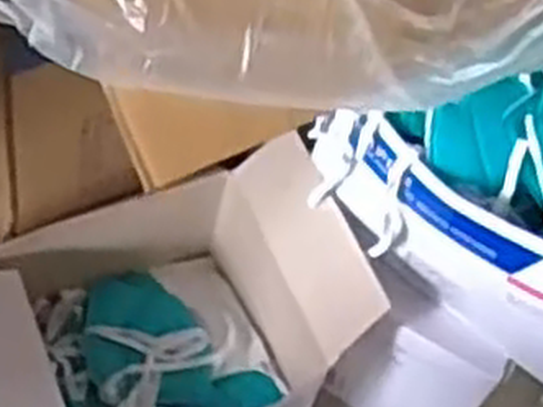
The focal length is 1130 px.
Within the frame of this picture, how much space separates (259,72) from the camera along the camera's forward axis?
577mm

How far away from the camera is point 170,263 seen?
40.60 inches

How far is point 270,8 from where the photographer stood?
0.564 m

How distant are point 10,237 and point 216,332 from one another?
203 millimetres

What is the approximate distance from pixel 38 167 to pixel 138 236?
0.142m

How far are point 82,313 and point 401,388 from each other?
0.968ft

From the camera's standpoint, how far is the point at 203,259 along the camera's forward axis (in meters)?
1.041

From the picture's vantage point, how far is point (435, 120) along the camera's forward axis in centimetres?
78.2

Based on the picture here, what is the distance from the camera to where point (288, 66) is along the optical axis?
58.1 centimetres

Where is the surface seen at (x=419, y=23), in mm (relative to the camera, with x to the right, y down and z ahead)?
(84, -102, 644)

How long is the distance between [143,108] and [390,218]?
0.292 meters

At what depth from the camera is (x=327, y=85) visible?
0.601 meters

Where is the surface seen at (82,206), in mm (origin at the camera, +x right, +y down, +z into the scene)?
(-155, 3, 916)

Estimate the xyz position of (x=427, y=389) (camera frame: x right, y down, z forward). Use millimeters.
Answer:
(139, 166, 1015)

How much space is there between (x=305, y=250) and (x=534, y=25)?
291 mm

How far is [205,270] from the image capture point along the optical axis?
1038 mm

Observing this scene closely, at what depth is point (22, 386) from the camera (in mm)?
833
